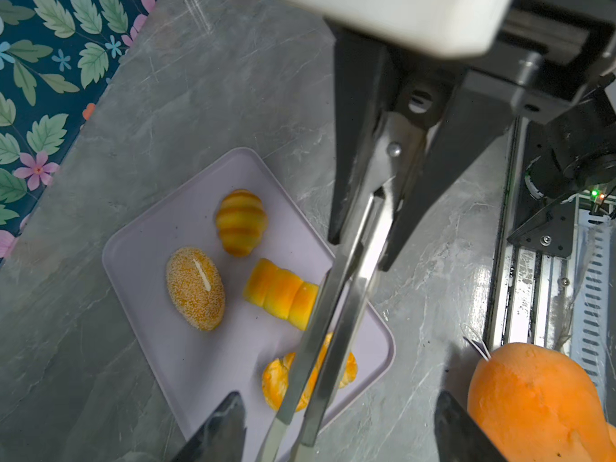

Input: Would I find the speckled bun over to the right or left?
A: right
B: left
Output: B
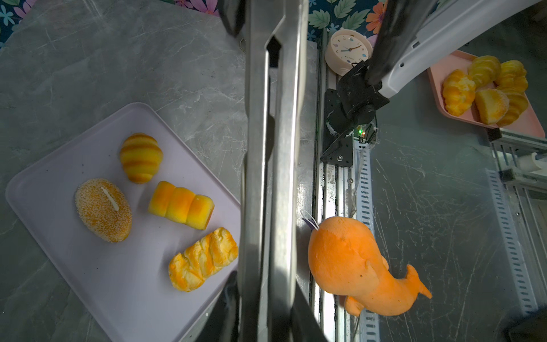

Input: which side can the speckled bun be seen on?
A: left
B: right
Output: A
